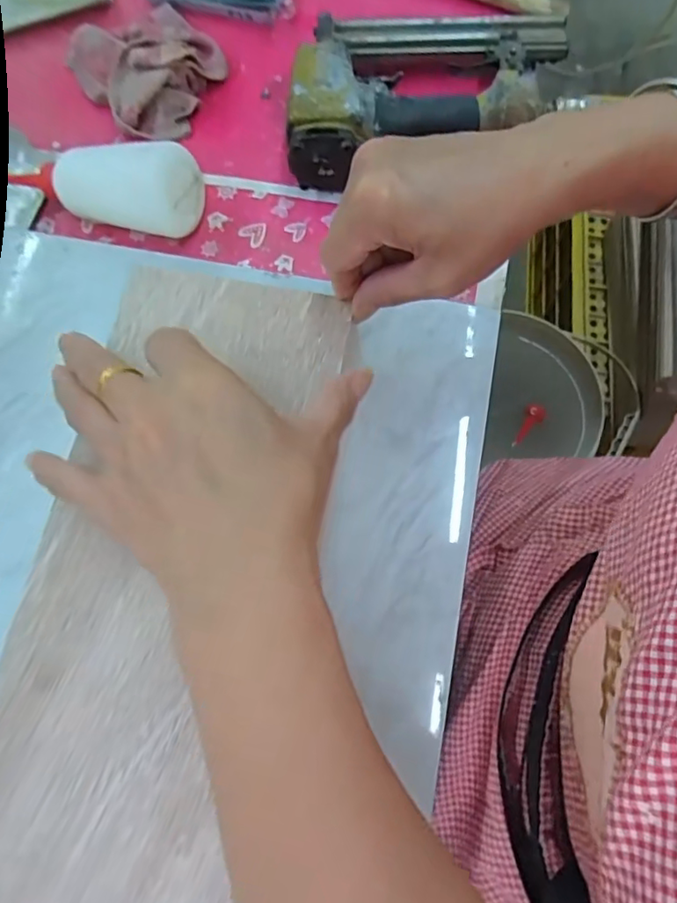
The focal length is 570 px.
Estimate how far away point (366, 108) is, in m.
0.43
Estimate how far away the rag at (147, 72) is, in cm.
48.4
